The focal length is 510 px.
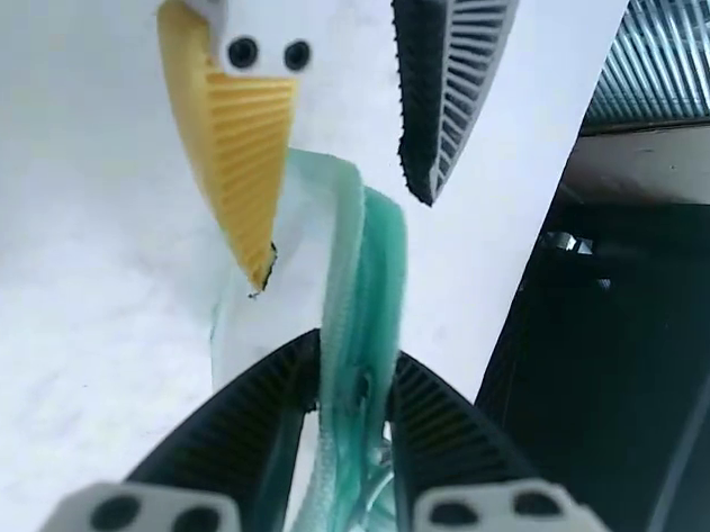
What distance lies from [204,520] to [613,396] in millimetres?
654

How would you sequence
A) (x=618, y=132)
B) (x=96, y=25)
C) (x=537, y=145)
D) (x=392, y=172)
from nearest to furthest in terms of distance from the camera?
(x=96, y=25) → (x=392, y=172) → (x=537, y=145) → (x=618, y=132)

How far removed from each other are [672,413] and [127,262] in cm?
55.6

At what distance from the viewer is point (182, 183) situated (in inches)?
12.18

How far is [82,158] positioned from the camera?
267mm

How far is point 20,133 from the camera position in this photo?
24.6cm

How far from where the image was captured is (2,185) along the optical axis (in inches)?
9.69

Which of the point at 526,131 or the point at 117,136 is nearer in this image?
the point at 117,136

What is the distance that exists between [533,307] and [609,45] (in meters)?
0.38

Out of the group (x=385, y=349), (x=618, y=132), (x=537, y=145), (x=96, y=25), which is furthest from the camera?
(x=618, y=132)

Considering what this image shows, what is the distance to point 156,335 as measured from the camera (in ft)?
1.05

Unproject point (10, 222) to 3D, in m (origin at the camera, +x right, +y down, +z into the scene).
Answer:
(-0.168, -0.021, 0.253)

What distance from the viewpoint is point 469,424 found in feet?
0.32

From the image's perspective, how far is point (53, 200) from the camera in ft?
0.86

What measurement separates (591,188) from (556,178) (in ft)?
3.90

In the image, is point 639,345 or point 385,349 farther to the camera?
point 639,345

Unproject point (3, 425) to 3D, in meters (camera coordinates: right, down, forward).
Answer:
(-0.190, 0.087, 0.278)

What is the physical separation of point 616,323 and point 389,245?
2.053 ft

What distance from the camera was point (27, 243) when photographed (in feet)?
0.85

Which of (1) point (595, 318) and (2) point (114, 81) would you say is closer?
(2) point (114, 81)

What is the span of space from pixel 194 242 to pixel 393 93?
19.5 cm

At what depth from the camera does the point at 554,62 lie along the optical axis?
537 millimetres

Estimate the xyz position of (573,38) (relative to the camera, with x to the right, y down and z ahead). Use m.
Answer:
(0.237, -0.247, 0.549)
